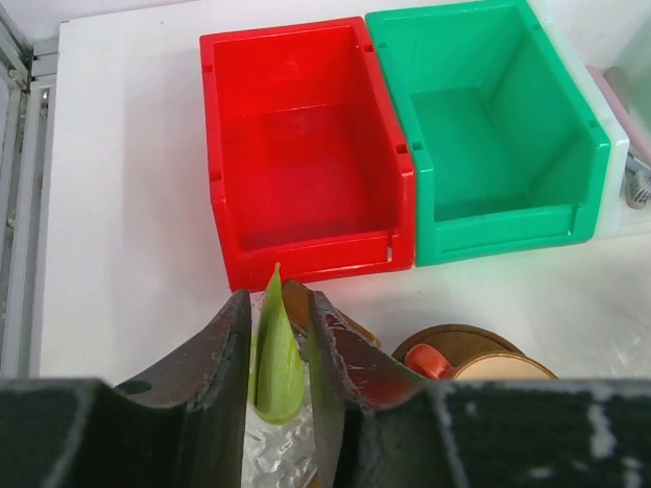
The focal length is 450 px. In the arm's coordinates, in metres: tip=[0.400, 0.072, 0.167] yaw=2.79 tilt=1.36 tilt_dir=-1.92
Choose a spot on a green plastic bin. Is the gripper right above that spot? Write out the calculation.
Green plastic bin: pixel (504, 133)
Where the gripper would land: (295, 388)
Offset right in the image ≈ 0.173 m
Offset up in the image ≈ 0.193 m
Image right, in the arm's axes = (cos(yaw), sin(yaw)) = (cos(2.79), sin(2.79)) = (-0.939, 0.344)
Image up, in the arm's axes = (-sin(yaw), cos(yaw)) = (-0.344, -0.939)
Move = offset right * image right + offset up * image up = 0.173 * (-0.939, 0.344) + 0.193 * (-0.344, -0.939) = (-0.229, -0.122) m
New position = tip + move = (0.400, 0.072) + (-0.229, -0.122) = (0.171, -0.050) m
Length of the move = sqrt((-0.229)^2 + (-0.122)^2) = 0.259 m
Lined up (within 0.02 m)? 0.259 >= 0.02, so no
